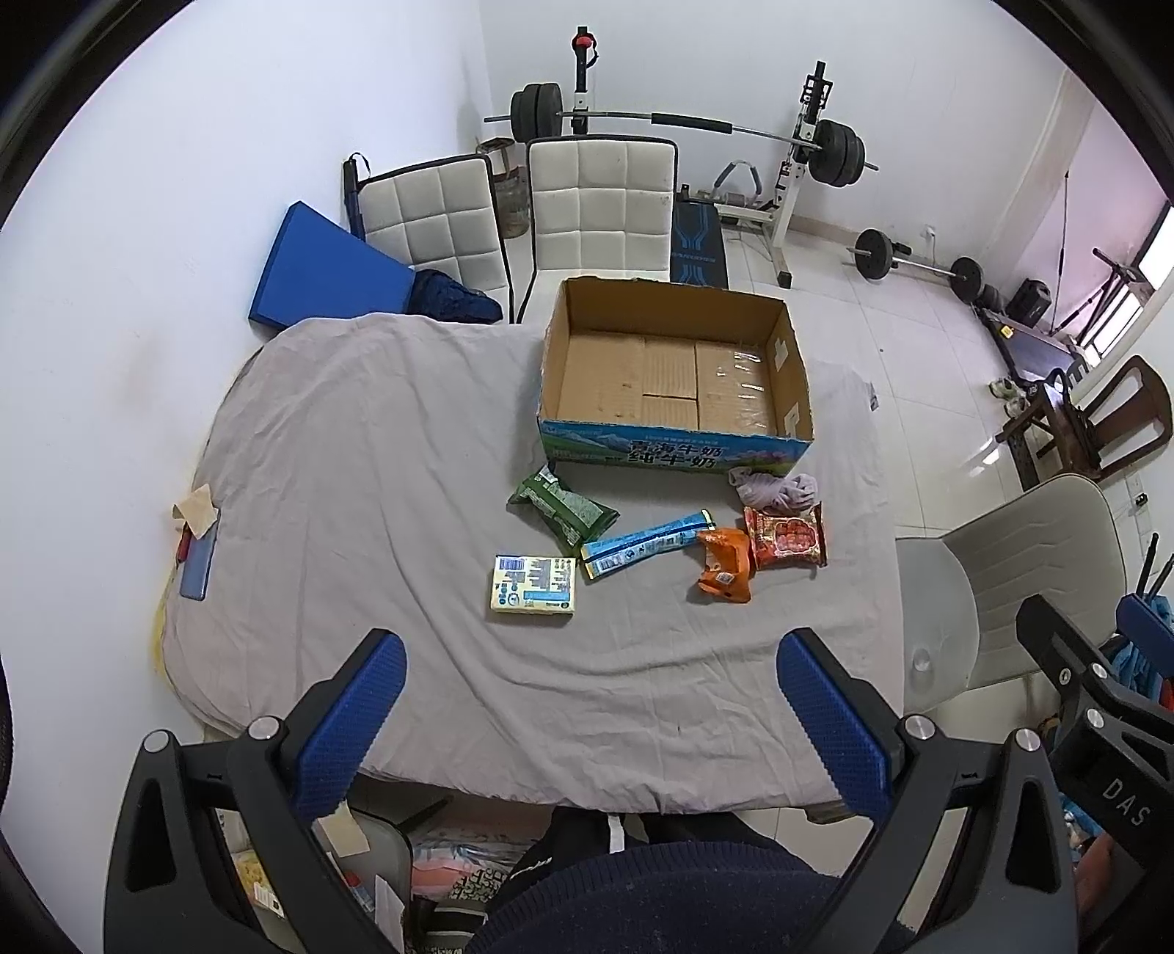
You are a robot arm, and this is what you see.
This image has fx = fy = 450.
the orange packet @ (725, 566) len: 0.07 meters
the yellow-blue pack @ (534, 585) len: 0.08 meters
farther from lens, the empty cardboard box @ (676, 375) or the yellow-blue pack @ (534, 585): The empty cardboard box
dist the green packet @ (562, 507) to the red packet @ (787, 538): 0.24 meters
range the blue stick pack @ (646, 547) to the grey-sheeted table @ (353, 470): 0.36 meters
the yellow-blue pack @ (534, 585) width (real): 0.06 meters
